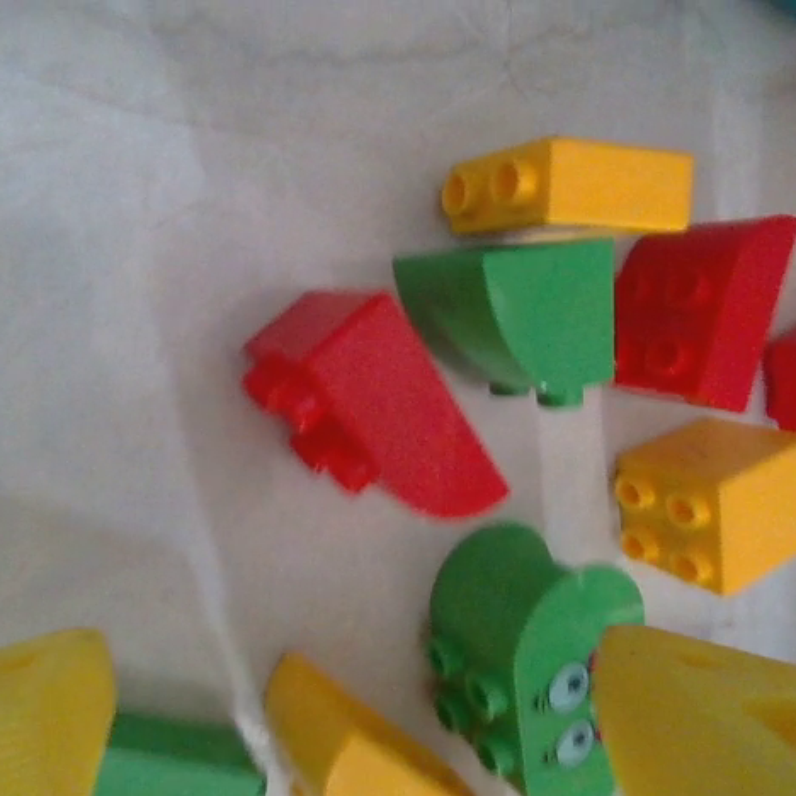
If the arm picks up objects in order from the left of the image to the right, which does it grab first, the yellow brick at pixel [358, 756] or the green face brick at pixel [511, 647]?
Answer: The yellow brick
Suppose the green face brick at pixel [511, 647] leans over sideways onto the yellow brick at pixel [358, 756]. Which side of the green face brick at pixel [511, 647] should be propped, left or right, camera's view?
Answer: Left
